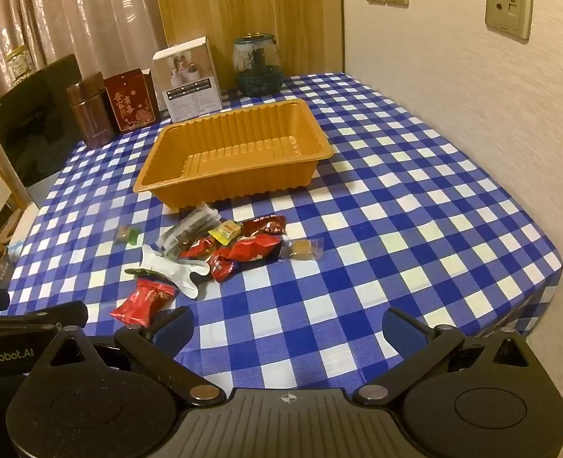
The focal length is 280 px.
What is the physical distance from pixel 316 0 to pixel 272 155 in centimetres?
55.8

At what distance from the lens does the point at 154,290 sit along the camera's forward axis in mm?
290

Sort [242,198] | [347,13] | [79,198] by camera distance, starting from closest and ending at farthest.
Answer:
[242,198]
[79,198]
[347,13]

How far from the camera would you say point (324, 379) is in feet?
0.737

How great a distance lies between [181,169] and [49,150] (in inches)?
28.09

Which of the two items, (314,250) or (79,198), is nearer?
(314,250)

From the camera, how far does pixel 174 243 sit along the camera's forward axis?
339 mm

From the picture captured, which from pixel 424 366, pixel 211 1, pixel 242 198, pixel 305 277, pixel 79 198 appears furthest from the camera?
pixel 211 1

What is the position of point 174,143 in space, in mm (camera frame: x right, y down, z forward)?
(-201, -162, 501)

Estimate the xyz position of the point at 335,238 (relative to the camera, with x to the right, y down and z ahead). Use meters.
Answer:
(0.065, 0.011, 0.338)

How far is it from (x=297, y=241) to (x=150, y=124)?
0.581m

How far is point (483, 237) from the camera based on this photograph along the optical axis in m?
0.308

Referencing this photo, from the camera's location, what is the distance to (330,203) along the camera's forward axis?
38.4cm

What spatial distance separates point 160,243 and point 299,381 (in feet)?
0.799

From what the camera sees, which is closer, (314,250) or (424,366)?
(424,366)

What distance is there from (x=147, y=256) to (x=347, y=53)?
31.47 inches

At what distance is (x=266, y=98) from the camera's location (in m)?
0.686

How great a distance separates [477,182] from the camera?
38.4cm

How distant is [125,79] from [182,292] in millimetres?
588

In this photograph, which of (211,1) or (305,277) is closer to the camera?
(305,277)

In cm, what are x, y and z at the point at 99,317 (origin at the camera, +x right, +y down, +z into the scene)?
(-22.4, 10.5, 28.9)

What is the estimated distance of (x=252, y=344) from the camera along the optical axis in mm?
257

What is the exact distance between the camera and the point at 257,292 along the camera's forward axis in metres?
0.299
